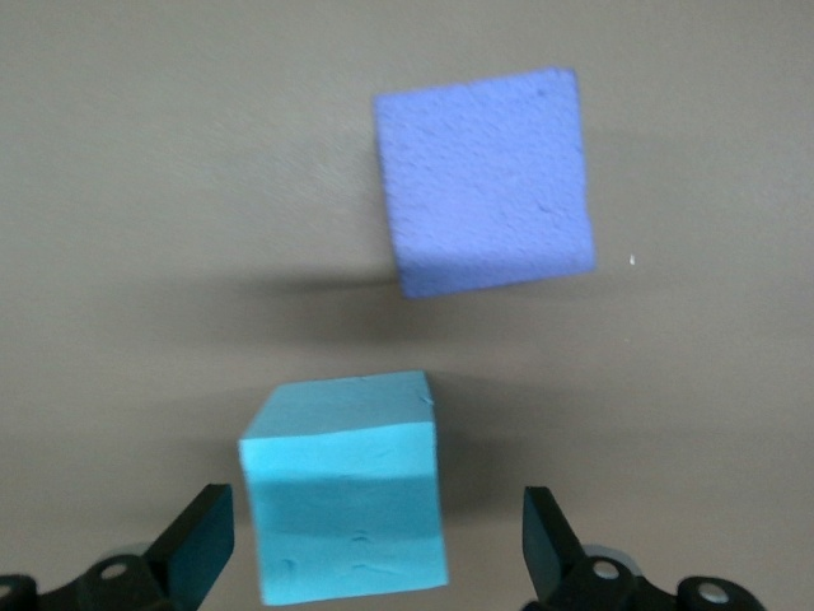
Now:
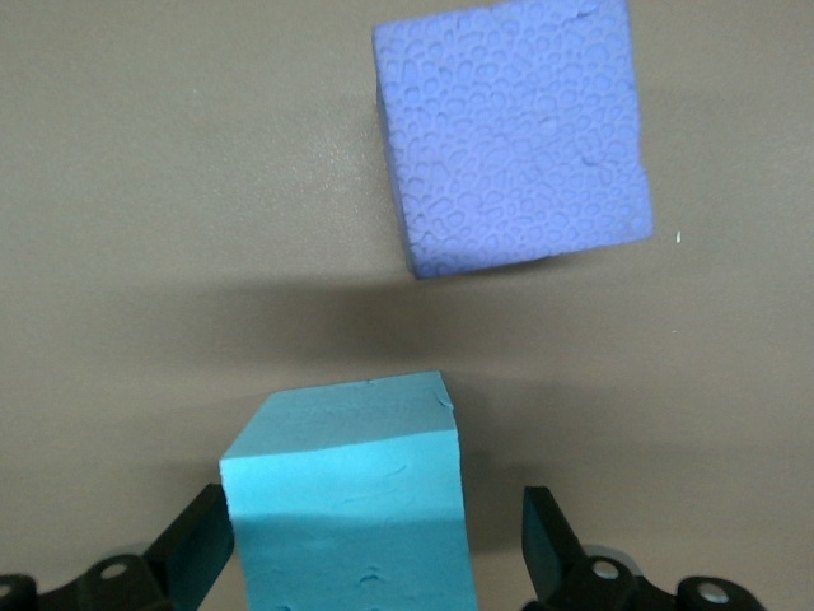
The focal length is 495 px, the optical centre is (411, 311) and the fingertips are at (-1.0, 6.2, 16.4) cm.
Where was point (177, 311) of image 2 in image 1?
[197, 311]
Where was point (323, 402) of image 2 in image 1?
[323, 395]
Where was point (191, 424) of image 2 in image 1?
[210, 409]
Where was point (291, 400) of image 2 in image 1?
[297, 391]
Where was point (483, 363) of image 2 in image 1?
[462, 363]
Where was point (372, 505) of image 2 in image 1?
[362, 481]
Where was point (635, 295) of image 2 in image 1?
[593, 310]
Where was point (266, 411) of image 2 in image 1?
[275, 400]
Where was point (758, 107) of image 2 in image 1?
[703, 151]
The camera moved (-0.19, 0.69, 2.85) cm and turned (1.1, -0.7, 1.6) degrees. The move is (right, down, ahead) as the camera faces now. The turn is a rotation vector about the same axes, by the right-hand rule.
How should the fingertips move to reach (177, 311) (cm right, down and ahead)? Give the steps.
In image 1: (197, 311)
Lens distortion: small
Without the rotation = (197, 311) rotated by (-1.1, 0.7, -1.6) degrees = (204, 326)
Parallax in x = 204 − 177 = 27 px
Pixels from centre = 204 − 411 = -207 px
Depth = (focal length × move right − pixels from centre × move ahead) / parallax = (495 × (-0.19) − (-207) × 2.85) / 27 = (-94.05 − (-589.95)) / 27 = 495.9 / 27 = 18.4 cm
Right of the camera = (x − centre x) × depth / focal length = (177 − 411) × 18.4 / 495 = -8.7 cm
Down from the camera = (y − centre y) × depth / focal length = (311 − 311) × 18.4 / 495 = 0.0 cm
Offset = (right, down, depth) − fingertips = (-8.7, 0.0, 18.4) − (-1.0, 6.2, 16.4) = (-7.7, -6.2, 2.0) cm
Would closing now pinch that exact spot? no
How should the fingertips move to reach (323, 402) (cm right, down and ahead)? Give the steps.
In image 1: (323, 395)
Lens distortion: small
Without the rotation = (323, 395) rotated by (-1.1, 0.7, -1.6) degrees = (331, 407)
Parallax in x = 331 − 323 = 8 px, too small to triangulate
Depth by eye ≈ 16.3 cm
Right of the camera = (x − centre x) × depth / focal length = (323 − 411) × 16.3 / 495 = -2.9 cm
Down from the camera = (y − centre y) × depth / focal length = (402 − 311) × 16.3 / 495 = 3.0 cm
Offset = (right, down, depth) − fingertips = (-2.9, 3.0, 16.3) − (-1.0, 6.2, 16.4) = (-1.9, -3.2, -0.1) cm
Would closing now pinch that exact spot? no
